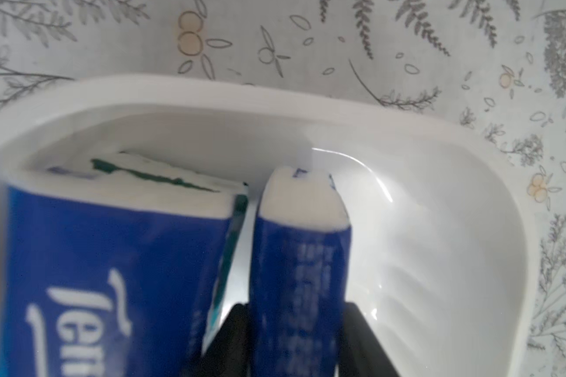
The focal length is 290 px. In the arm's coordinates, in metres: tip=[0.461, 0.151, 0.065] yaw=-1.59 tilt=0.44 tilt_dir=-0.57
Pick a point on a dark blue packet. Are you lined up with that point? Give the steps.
Dark blue packet: pixel (299, 252)
Going straight down, the gripper lands at: (294, 318)
Error right in the image ≈ -0.004 m
Error up in the image ≈ 0.028 m
Image right, in the arm's axes = (cos(yaw), sin(yaw)) = (cos(-1.59), sin(-1.59)) = (-0.019, -1.000)
Image up, in the arm's axes = (-sin(yaw), cos(yaw)) = (1.000, -0.019)
Move = error right · image right + error up · image up = -0.004 · (-0.019, -1.000) + 0.028 · (1.000, -0.019) = (0.028, 0.003) m
Target = tip + move = (0.461, 0.151) + (0.028, 0.003) = (0.489, 0.154) m
Distance to move = √(0.028² + 0.003²) = 0.028 m
Lined up (within 0.02 m)? 0.028 ≥ 0.02, so no
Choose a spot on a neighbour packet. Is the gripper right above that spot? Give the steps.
Neighbour packet: pixel (113, 252)
Going straight down, the gripper lands at: (294, 318)
Error right in the image ≈ -0.046 m
Error up in the image ≈ 0.032 m
Image right, in the arm's axes = (cos(yaw), sin(yaw)) = (cos(-1.59), sin(-1.59)) = (-0.019, -1.000)
Image up, in the arm's axes = (-sin(yaw), cos(yaw)) = (1.000, -0.019)
Move = error right · image right + error up · image up = -0.046 · (-0.019, -1.000) + 0.032 · (1.000, -0.019) = (0.033, 0.045) m
Target = tip + move = (0.461, 0.151) + (0.033, 0.045) = (0.494, 0.196) m
Distance to move = √(0.033² + 0.045²) = 0.056 m
Lined up (within 0.02 m)? 0.056 ≥ 0.02, so no
